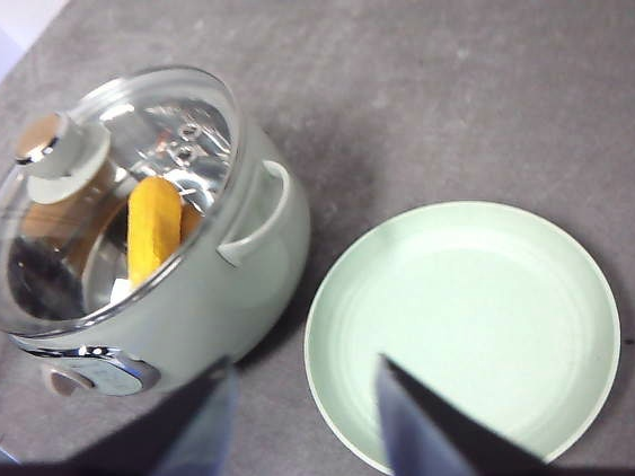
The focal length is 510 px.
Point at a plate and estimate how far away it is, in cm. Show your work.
Position in the image: (466, 328)
Endpoints: (303, 348), (618, 321)
Apparent size = sqrt((618 - 303)**2 + (348 - 321)**2) = 316 px
True size ~ 20.0 cm
Depth = focal length * true size / apparent size = 510 * 20.0 / 316 = 32.3 cm
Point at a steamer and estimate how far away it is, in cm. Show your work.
Position in the image: (239, 282)
Endpoints: (2, 331), (273, 146)
Apparent size = sqrt((273 - 2)**2 + (331 - 146)**2) = 328 px
True size ~ 22.5 cm
Depth = focal length * true size / apparent size = 510 * 22.5 / 328 = 35.0 cm
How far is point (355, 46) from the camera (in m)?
0.563
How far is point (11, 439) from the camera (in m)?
0.483
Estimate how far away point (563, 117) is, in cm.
40.7
